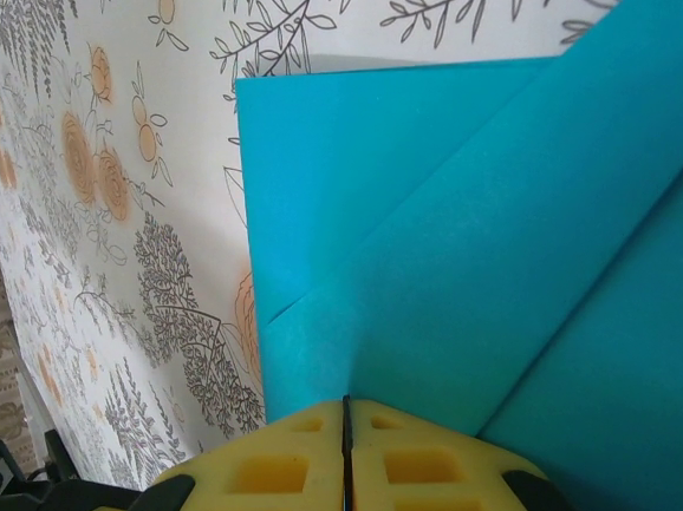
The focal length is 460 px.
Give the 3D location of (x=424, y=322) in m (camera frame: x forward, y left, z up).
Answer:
(0.074, -0.013, -0.011)

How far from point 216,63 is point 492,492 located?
9.8 cm

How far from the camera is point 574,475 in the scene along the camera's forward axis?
2.50 inches

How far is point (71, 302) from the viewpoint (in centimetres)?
27.7

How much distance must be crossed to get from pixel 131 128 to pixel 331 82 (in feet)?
0.318

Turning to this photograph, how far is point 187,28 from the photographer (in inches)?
4.28

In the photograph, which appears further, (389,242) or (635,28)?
(389,242)

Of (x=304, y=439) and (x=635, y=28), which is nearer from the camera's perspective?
(x=635, y=28)

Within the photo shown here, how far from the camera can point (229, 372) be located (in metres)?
0.137

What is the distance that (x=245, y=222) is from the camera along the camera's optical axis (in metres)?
0.110

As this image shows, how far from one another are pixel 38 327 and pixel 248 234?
39.1 centimetres

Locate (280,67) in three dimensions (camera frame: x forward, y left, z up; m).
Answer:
(0.088, 0.012, 0.036)

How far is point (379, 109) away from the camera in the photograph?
0.232 ft

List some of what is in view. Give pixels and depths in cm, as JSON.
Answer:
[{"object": "teal paper", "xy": [434, 246], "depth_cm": 6.9}]

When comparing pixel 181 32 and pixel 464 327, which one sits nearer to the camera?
pixel 464 327

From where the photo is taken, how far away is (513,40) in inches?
2.18

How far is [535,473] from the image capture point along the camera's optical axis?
0.063 m
